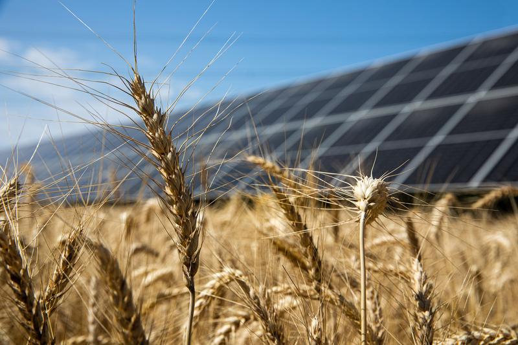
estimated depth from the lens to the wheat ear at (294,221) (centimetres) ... 44
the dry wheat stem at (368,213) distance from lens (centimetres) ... 35
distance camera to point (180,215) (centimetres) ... 35
